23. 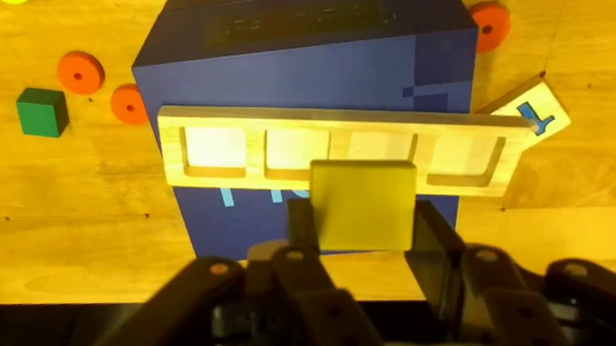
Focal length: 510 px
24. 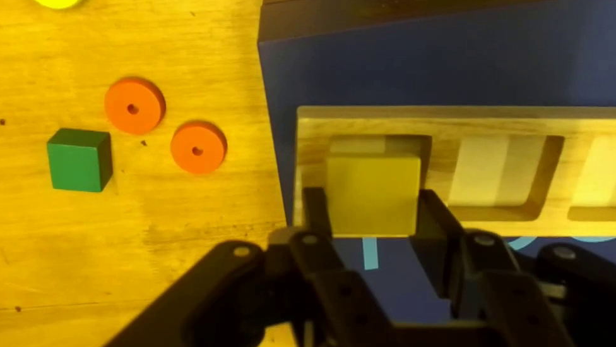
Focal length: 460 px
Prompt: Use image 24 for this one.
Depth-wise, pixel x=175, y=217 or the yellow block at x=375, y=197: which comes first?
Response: The yellow block at x=375, y=197

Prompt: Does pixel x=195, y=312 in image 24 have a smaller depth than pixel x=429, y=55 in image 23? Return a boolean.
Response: True

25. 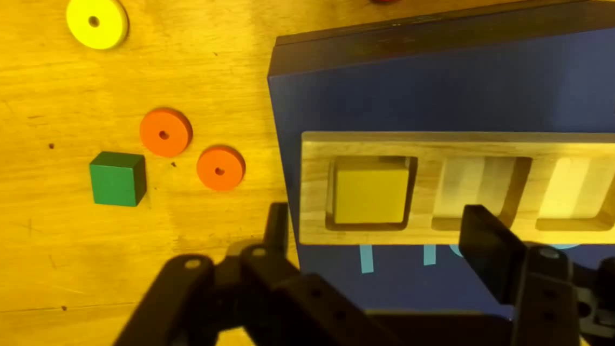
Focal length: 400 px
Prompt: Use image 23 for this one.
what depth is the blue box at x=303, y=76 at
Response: About 29.0cm

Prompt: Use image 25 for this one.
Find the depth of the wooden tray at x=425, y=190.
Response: About 17.9cm

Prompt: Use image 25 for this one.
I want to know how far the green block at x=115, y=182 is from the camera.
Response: About 29.2cm

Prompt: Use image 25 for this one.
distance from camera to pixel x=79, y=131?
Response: About 29.8cm

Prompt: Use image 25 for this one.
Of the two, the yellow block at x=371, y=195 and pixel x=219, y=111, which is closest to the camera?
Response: The yellow block at x=371, y=195

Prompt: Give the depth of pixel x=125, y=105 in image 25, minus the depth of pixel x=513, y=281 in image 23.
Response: 17.1cm

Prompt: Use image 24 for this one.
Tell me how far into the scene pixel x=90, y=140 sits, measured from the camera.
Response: About 29.3cm

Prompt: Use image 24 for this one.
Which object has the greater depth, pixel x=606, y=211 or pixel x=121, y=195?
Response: Pixel x=121, y=195

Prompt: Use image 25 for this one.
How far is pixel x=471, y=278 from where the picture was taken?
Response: About 22.0cm

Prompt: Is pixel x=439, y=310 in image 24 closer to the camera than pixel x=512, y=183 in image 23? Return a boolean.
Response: True

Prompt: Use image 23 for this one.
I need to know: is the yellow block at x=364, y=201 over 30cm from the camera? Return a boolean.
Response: False

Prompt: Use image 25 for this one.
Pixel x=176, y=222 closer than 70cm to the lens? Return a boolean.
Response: True

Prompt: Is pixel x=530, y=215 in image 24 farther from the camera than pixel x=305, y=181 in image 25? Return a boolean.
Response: True

